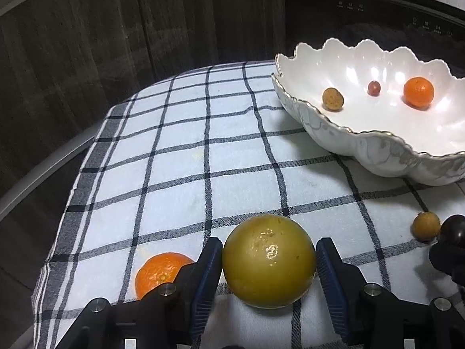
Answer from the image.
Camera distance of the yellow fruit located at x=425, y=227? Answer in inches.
6.0 in
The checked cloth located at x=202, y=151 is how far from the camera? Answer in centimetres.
24.2 cm
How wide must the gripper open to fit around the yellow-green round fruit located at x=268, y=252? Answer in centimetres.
4.4 cm
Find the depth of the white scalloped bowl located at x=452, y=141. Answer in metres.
0.232 m
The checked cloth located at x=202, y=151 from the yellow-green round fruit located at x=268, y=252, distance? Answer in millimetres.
166 mm
